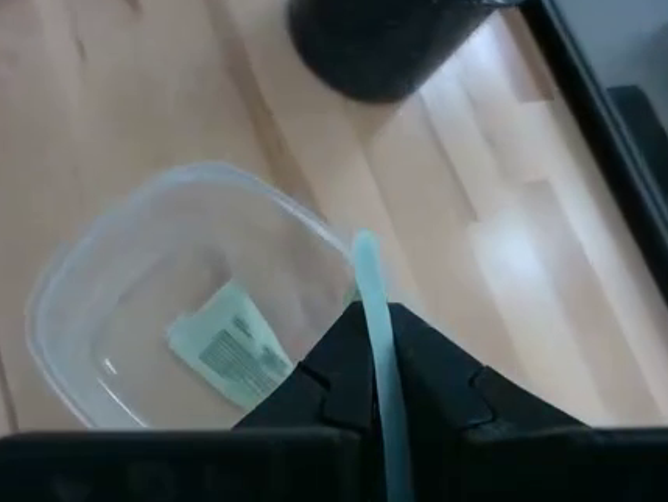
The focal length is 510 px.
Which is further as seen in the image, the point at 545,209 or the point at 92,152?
the point at 545,209

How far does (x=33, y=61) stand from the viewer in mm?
207

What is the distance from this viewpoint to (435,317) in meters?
0.25

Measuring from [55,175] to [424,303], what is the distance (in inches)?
6.72

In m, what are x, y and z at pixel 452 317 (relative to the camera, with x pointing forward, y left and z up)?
(0.254, -0.059, -0.033)

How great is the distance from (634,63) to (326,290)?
96.19 inches

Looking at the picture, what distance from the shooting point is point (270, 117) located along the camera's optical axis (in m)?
0.25

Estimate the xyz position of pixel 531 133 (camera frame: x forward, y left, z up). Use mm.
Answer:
(328, -130, 77)

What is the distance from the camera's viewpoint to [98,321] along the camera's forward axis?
0.609ft

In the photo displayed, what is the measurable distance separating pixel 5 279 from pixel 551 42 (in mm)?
363

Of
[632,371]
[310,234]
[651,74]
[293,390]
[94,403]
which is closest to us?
[293,390]

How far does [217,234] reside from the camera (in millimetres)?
216

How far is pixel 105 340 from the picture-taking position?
185 mm

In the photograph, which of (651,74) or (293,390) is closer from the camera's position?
(293,390)

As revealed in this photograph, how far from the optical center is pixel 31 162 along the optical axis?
19.4 centimetres

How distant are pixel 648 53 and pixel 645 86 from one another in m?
0.23

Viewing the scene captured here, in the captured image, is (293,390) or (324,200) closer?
(293,390)

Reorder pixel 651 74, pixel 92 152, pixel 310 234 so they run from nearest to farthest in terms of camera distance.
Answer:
pixel 92 152, pixel 310 234, pixel 651 74

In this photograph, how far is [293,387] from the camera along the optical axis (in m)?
0.07

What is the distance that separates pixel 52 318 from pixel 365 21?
178 millimetres

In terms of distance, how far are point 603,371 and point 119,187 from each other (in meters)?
0.27

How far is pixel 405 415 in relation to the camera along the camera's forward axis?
83 millimetres

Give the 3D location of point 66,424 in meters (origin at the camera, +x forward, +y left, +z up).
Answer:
(0.172, 0.091, -0.059)
